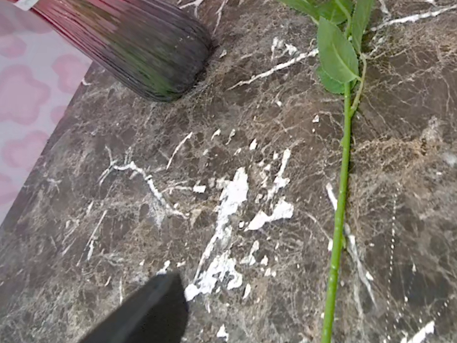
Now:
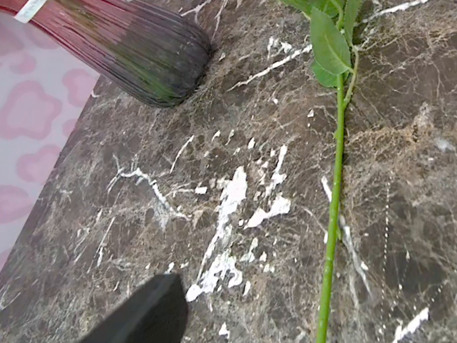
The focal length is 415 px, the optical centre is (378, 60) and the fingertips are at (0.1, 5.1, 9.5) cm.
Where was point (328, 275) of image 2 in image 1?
[333, 284]
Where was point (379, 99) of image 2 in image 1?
[387, 109]
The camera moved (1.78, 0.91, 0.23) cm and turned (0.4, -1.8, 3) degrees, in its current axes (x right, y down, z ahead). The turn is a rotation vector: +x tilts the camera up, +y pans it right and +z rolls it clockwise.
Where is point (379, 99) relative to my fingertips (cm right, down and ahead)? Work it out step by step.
In image 1: (387, 109)
Lens distortion: small
Corrected for the turn = (387, 109) rotated by (-0.4, 1.8, -3) degrees = (403, 111)
Parallax in x = 403 − 379 = 24 px
Pixels from centre = 403 − 378 = 25 px
Depth = (focal length × move right − pixels from centre × move ahead) / parallax = (415 × 1.78 − 25 × 0.23) / 24 = (738.7 − 5.75) / 24 = 732.95 / 24 = 30.5 cm
Right of the camera ≈ 0.1 cm
Down from the camera ≈ 2.6 cm
Offset = (right, down, depth) − fingertips = (0.1, 2.6, 30.5) − (0.1, 5.1, 9.5) = (0.0, -2.5, 21.0) cm
Would the fingertips close on that exact spot? no
